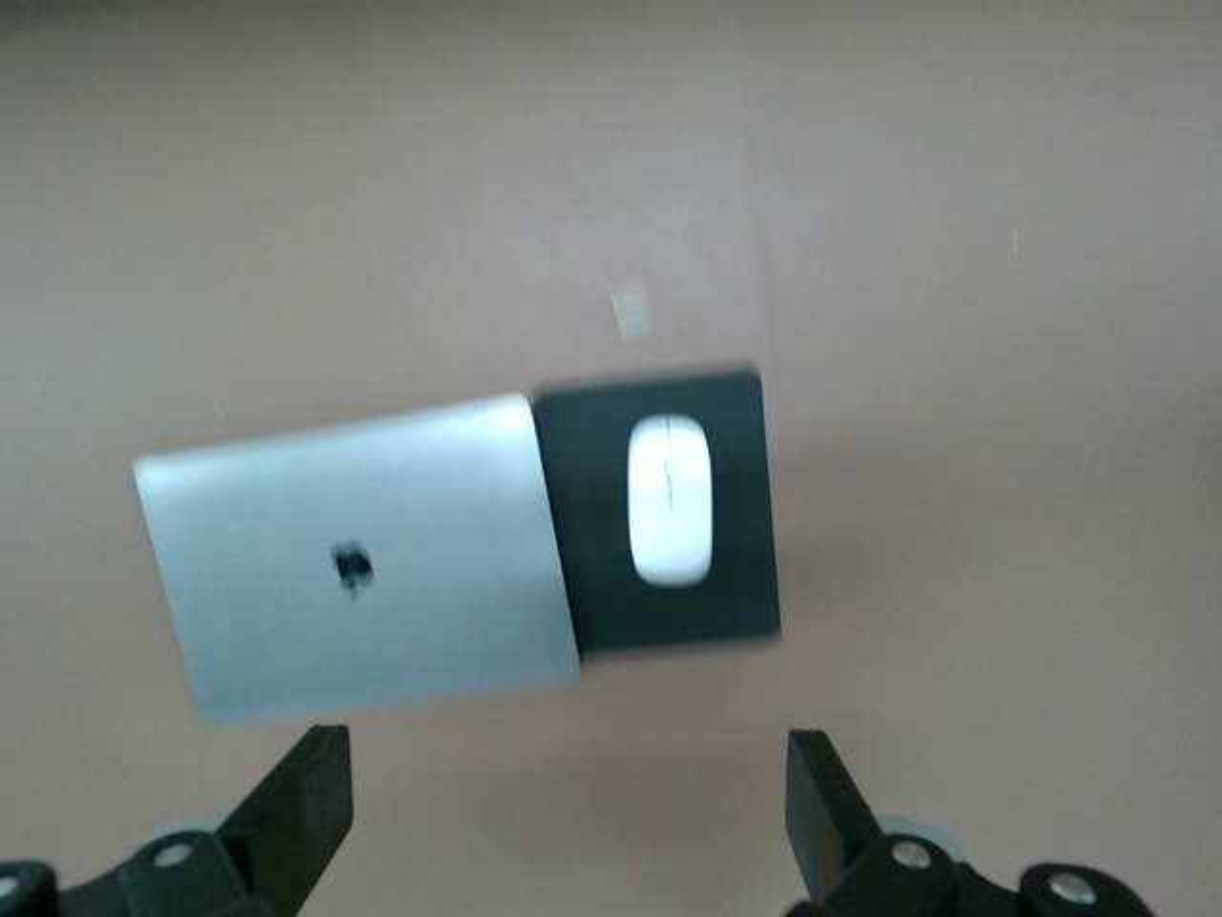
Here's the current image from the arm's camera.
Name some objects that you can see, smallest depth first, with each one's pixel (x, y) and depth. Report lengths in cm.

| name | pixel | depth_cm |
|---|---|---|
| white computer mouse | [669, 461] | 53.0 |
| black mouse pad | [583, 432] | 53.3 |
| silver laptop | [344, 570] | 54.9 |

